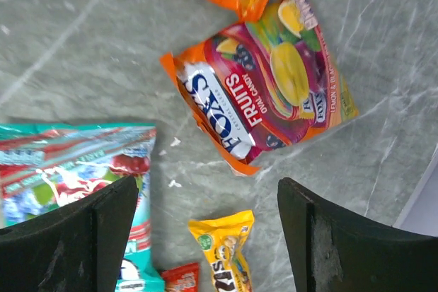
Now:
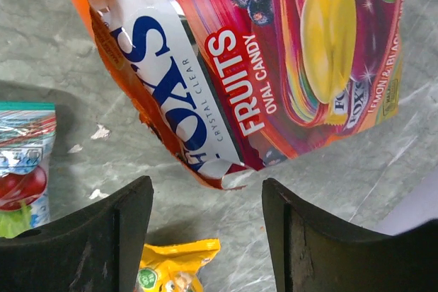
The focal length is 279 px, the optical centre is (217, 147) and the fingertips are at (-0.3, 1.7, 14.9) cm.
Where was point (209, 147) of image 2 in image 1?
[233, 134]
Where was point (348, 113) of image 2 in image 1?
[314, 111]
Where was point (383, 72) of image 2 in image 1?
[330, 87]
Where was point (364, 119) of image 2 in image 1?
[330, 117]
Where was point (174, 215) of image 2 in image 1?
[221, 201]
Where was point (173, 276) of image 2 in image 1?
[223, 241]
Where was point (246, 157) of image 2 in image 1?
[255, 139]
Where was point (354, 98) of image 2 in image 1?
[316, 103]
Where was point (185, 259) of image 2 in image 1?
[230, 227]
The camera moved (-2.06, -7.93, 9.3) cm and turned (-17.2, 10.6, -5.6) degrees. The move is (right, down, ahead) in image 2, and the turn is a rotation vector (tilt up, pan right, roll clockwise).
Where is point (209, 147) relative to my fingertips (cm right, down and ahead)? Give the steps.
In image 1: (233, 134)
Lens distortion: small
With the camera's turn undone = (233, 134) rotated by (17.2, -10.6, 5.6) degrees = (186, 45)
Shift in y = 45 - 147 = -102 px
Pixels from centre = 45 - 147 = -102 px
Depth = (focal length * move down - pixels from centre * move ahead) / shift = (279 * (-7.93) - (-102) * 9.3) / (-102) = (-2212.47 - (-948.6)) / (-102) = -1263.87 / (-102) = 12.4 cm
Right of the camera = (x - centre x) * depth / focal length = (209 - 217) * 12.4 / 279 = -0.4 cm
Down from the camera = (y - centre y) * depth / focal length = (147 - 147) * 12.4 / 279 = 0.0 cm
Offset = (right, down, depth) - fingertips = (-0.4, 0.0, 12.4) - (-0.3, 1.7, 14.9) = (-0.1, -1.7, -2.5) cm
Is that point where the fingertips would close? no
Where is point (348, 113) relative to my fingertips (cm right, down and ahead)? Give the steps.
In image 1: (314, 111)
Lens distortion: small
With the camera's turn undone = (314, 111) rotated by (17.2, -10.6, 5.6) degrees = (272, 31)
Shift in y = 31 - 113 = -82 px
Pixels from centre = 31 - 147 = -116 px
Depth = (focal length * move down - pixels from centre * move ahead) / shift = (279 * (-7.93) - (-116) * 9.3) / (-82) = (-2212.47 - (-1078.8)) / (-82) = -1133.67 / (-82) = 13.8 cm
Right of the camera = (x - centre x) * depth / focal length = (348 - 217) * 13.8 / 279 = 6.5 cm
Down from the camera = (y - centre y) * depth / focal length = (113 - 147) * 13.8 / 279 = -1.7 cm
Offset = (right, down, depth) - fingertips = (6.5, -1.7, 13.8) - (-0.3, 1.7, 14.9) = (6.8, -3.4, -1.1) cm
Is that point where the fingertips would close? no
